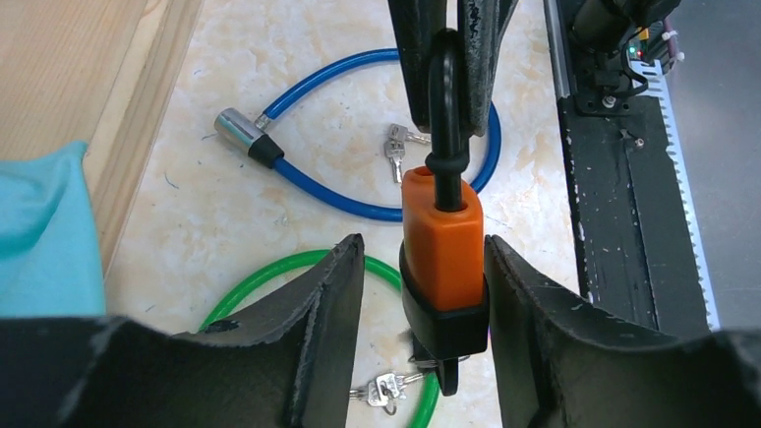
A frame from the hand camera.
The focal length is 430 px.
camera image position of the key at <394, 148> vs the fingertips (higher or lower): higher
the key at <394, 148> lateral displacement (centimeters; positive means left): +3
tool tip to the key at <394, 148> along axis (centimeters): 21
